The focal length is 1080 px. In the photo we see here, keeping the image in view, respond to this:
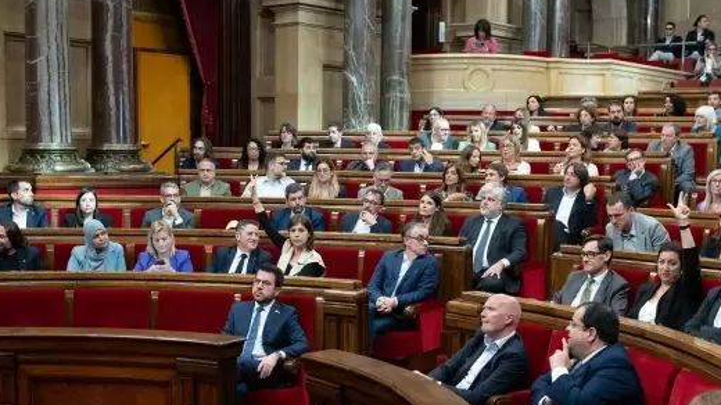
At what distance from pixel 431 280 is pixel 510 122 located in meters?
5.27

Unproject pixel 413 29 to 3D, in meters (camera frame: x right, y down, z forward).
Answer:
(0.80, -2.59, 16.28)

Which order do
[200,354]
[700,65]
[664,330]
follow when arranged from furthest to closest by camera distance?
[700,65]
[200,354]
[664,330]

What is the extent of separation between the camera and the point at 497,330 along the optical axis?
3.71 metres

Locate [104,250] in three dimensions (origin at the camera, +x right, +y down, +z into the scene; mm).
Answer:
(-1338, 251, 5681)

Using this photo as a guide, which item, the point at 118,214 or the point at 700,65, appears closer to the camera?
the point at 118,214

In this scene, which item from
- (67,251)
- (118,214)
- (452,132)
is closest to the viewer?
(67,251)

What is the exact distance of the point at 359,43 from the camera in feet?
38.1

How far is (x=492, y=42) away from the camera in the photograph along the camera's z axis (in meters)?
13.3

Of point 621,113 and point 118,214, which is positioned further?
point 621,113

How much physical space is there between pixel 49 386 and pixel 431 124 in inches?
256

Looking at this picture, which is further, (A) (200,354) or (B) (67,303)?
(B) (67,303)

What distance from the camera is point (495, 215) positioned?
5.98 metres

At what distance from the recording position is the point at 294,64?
40.2ft

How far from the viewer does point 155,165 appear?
12259mm

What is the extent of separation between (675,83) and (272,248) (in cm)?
943

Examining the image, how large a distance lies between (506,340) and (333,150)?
616cm

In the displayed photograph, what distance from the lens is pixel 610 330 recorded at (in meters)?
3.27

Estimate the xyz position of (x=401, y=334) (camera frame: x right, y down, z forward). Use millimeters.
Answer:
(202, 653, 5316)

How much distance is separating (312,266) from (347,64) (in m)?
6.55

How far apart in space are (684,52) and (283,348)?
12.8 metres

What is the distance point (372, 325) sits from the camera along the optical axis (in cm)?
529

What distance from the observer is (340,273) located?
5.87 meters
